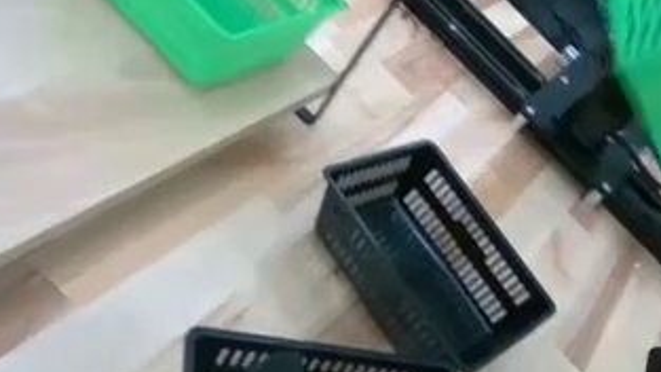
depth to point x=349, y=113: 0.57 m.
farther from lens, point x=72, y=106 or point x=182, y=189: Point x=182, y=189.
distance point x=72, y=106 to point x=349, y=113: 0.24 m.
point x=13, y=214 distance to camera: 0.33 m.
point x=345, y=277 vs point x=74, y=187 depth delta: 0.10 m.
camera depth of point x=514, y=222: 0.59 m.
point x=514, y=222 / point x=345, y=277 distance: 0.20 m.
